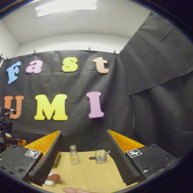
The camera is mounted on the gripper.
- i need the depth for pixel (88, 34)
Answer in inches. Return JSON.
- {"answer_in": 70.6}
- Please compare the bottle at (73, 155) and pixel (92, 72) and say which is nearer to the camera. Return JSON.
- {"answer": "bottle at (73, 155)"}
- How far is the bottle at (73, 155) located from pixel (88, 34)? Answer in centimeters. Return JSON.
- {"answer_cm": 278.8}
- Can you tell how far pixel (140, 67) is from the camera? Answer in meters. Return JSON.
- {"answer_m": 0.804}
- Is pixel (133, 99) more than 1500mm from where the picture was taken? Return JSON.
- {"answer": false}
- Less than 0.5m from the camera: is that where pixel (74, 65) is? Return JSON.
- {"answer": false}
